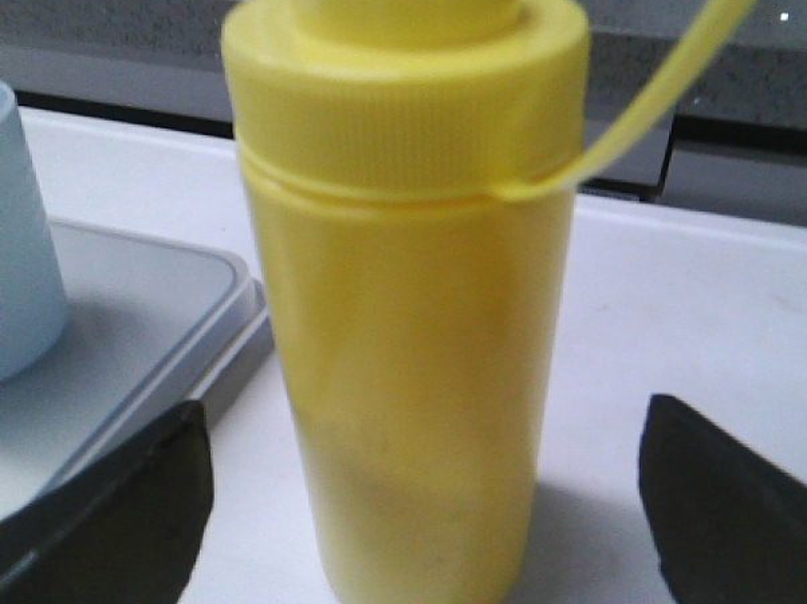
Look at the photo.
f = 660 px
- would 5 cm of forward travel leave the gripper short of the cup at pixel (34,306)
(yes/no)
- Yes.
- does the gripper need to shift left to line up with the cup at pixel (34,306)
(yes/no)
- Yes.
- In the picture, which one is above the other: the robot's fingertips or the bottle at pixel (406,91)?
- The bottle at pixel (406,91).
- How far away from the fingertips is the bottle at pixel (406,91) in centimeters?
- 6.2 cm.
